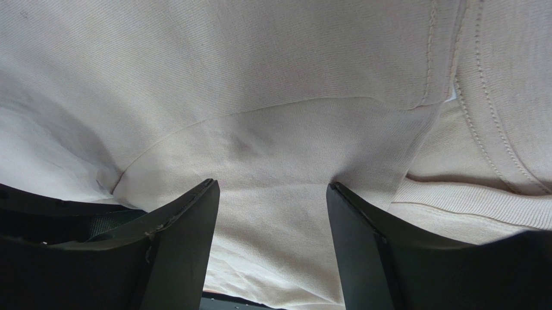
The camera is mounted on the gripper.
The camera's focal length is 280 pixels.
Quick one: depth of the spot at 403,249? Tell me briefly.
Roughly 6.0 cm from the viewpoint.
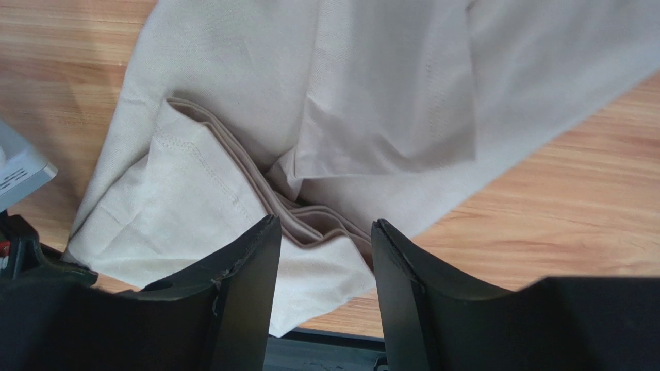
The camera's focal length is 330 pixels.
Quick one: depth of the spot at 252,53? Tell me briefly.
Roughly 18.2 cm from the viewpoint.
